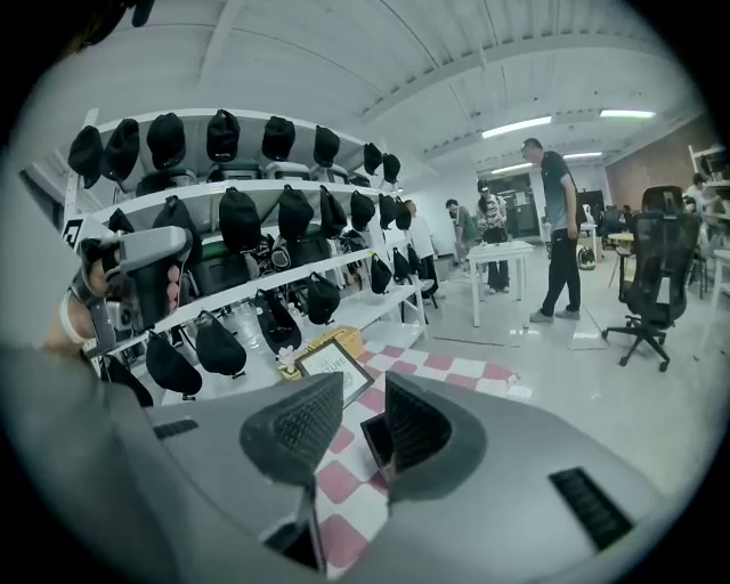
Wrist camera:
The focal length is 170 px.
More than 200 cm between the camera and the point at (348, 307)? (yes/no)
No

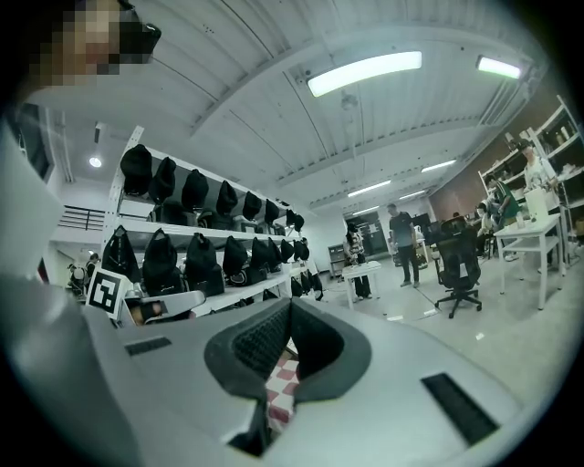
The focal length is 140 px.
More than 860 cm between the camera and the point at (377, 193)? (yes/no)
No

